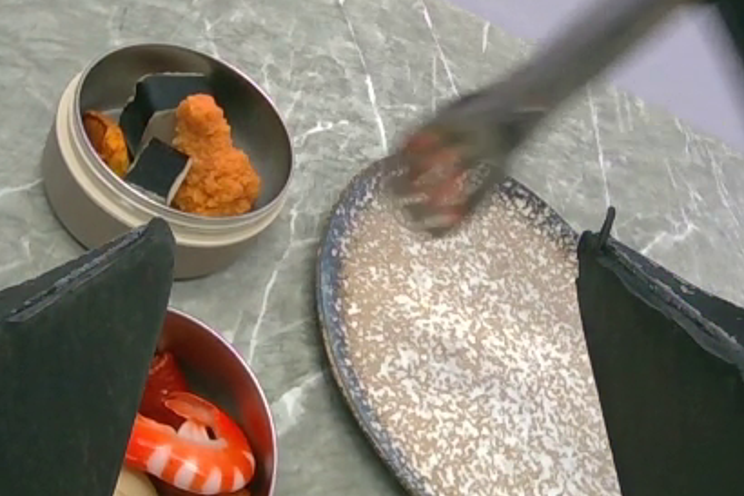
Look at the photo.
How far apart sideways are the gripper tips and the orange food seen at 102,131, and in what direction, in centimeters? 12.7 centimeters to the left
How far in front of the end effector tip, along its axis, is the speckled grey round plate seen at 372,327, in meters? Roughly 0.097 meters
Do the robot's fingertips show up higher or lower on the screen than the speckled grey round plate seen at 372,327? Higher
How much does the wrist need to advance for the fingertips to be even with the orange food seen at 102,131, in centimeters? Roughly 12.5 centimeters
